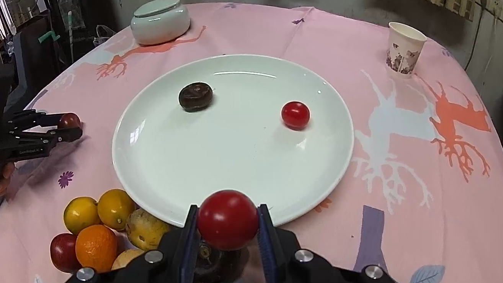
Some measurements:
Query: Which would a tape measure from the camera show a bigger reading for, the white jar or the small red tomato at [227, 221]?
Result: the white jar
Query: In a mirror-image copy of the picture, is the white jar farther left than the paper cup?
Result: no
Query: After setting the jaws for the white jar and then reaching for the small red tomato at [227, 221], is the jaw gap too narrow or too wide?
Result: too wide
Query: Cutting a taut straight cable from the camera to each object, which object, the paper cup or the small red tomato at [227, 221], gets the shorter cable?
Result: the small red tomato
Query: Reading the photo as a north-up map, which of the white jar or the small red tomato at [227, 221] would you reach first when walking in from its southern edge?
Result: the small red tomato
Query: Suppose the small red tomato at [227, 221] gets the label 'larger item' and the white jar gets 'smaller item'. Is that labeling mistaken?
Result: yes
